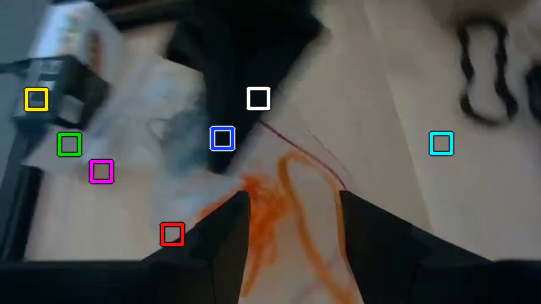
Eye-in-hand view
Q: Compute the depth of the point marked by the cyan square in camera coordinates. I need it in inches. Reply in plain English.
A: The depth is 12 in.
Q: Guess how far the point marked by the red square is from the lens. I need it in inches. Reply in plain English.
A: 12 in from the camera.
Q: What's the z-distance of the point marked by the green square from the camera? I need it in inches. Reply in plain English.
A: About 13 in.
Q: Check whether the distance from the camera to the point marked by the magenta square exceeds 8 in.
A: Yep.
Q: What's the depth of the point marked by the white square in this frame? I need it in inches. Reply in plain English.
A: 5 in or so.
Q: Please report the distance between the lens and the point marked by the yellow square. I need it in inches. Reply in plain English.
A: About 13 in.
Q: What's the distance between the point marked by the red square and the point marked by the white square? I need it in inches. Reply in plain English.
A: Roughly 10 in.
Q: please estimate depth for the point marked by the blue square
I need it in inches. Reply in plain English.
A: It's 5 in away.
